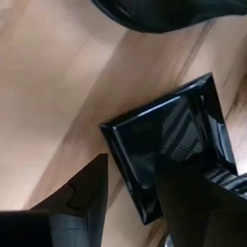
Input: For alignment with the square plate at pixel (171, 137), how much vertical motion in the tool frame does the gripper need? [centimeters]
Output: Up by 0.9 cm.
Input: The square plate at pixel (171, 137) is to the right of the end effector, true?
Output: Yes.
